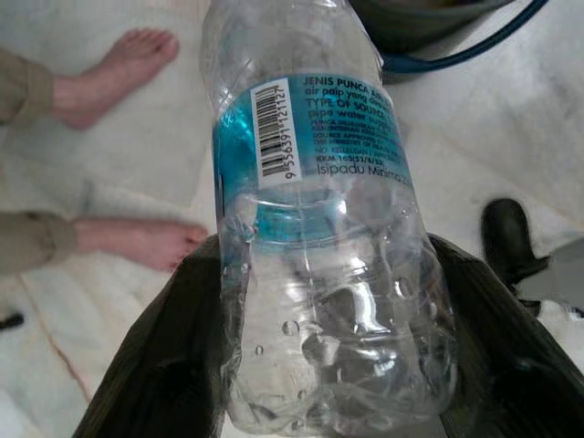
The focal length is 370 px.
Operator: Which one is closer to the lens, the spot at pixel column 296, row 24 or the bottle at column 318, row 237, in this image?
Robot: The bottle at column 318, row 237
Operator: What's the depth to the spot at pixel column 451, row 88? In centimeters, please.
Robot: Approximately 60.4 cm
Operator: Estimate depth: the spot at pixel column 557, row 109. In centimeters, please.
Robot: Approximately 59.0 cm
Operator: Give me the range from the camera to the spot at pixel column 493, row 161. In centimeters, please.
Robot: Approximately 60.1 cm
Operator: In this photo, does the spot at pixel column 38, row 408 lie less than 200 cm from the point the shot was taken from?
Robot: Yes
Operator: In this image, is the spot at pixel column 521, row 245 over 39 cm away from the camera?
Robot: Yes
